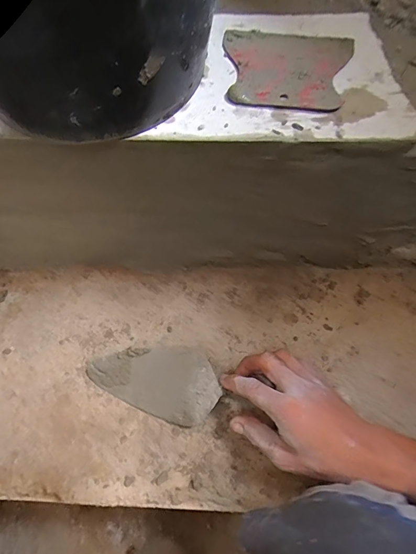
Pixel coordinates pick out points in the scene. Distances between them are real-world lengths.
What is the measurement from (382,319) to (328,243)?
5.27 inches

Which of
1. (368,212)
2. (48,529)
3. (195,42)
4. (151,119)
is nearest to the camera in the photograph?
(195,42)

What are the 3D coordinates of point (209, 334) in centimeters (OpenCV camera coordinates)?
(0.2, 7.6, 46.8)

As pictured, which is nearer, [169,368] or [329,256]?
[169,368]

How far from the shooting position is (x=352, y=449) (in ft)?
1.06

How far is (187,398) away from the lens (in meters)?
0.41

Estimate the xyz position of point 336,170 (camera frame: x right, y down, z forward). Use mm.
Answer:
(118, -98, 329)

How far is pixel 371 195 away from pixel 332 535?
0.30 metres

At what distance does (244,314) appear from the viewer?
0.48 m

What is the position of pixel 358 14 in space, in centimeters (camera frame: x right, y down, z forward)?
(16.1, -28.1, 38.0)

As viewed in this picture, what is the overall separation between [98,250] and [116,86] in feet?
0.90

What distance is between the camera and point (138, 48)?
0.23m

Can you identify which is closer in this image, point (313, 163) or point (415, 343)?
point (313, 163)

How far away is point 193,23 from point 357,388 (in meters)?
0.42

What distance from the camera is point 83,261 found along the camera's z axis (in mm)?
505

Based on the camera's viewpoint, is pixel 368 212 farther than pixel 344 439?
Yes

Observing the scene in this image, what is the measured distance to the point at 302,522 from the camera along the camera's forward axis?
26.1cm

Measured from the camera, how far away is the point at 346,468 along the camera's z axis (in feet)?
1.04

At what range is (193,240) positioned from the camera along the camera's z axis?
0.46 metres

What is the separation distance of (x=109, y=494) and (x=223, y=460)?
0.13 m

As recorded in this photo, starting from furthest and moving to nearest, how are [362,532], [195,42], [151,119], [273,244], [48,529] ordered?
[48,529] → [273,244] → [151,119] → [195,42] → [362,532]

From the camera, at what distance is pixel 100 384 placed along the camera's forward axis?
43.3cm

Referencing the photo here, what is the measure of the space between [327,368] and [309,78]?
12.91 inches
